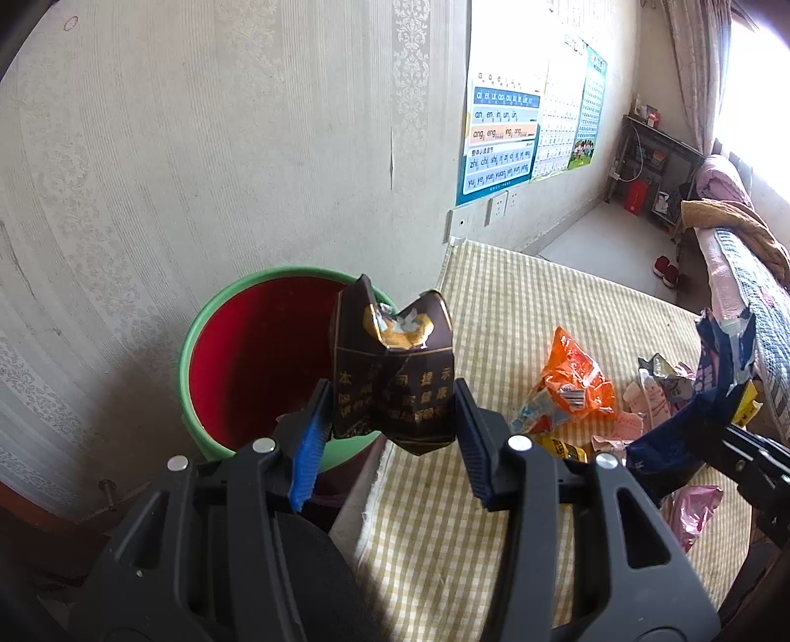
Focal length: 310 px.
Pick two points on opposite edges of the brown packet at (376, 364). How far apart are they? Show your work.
True size ≈ 4.0 cm
Edges: (332, 365), (453, 363)
Apparent size = √((453 − 332)² + (365 − 363)²) = 121 px
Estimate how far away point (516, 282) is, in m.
0.39
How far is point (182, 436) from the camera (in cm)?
47.6
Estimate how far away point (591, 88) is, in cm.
81.8
